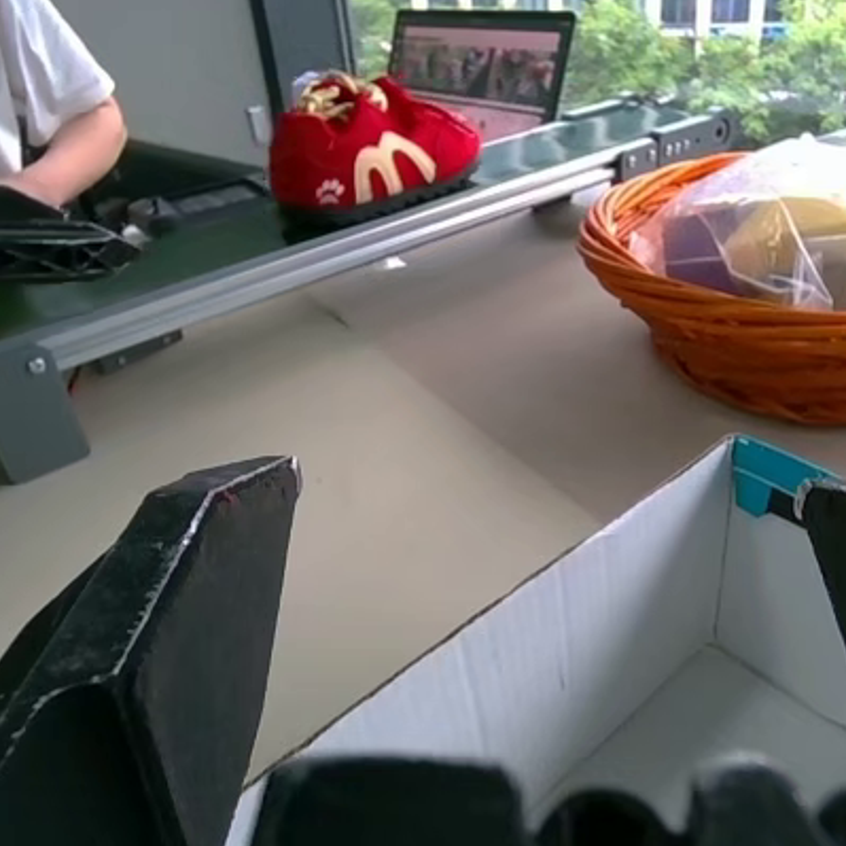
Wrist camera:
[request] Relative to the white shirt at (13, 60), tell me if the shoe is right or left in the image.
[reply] right
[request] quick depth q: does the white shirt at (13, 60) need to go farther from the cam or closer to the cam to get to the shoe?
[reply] closer
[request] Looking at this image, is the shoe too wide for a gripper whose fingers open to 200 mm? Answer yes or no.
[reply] no
